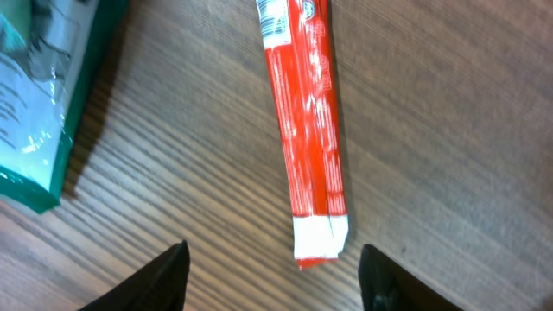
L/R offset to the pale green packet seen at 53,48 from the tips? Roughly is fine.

Left 4 inches

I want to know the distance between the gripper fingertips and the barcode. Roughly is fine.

Approx. 4 inches

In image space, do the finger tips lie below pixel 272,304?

No

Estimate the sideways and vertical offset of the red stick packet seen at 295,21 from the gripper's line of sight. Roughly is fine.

Right 0 inches and up 3 inches

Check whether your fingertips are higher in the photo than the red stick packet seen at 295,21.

No

